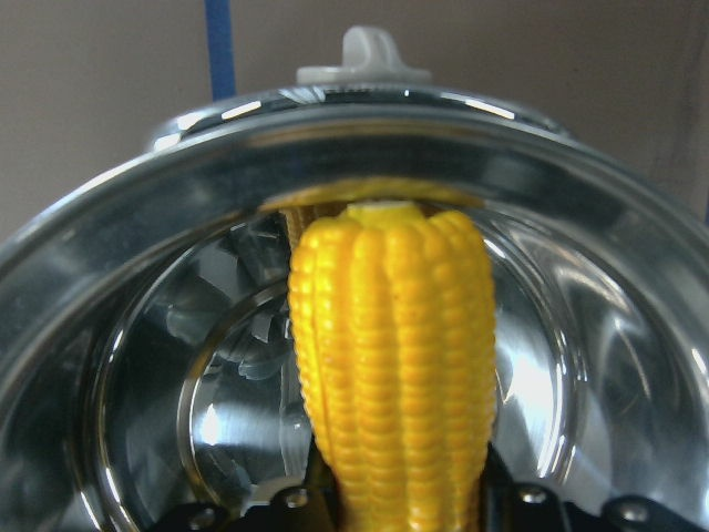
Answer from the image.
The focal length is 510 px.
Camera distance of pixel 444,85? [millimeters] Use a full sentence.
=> The distance between the lens and pixel 444,85 is 230 millimeters.
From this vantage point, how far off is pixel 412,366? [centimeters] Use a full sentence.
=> The distance between the lens and pixel 412,366 is 11.1 centimeters.
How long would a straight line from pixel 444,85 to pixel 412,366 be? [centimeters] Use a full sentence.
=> Measured in 3D, the distance from pixel 444,85 to pixel 412,366 is 15.9 centimeters.
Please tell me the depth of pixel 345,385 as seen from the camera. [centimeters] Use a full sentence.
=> Looking through the camera, pixel 345,385 is about 11.5 centimeters away.
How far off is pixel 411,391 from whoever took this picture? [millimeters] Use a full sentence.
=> Pixel 411,391 lies at roughly 112 millimeters from the camera.
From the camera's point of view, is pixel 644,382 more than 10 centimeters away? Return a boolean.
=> True
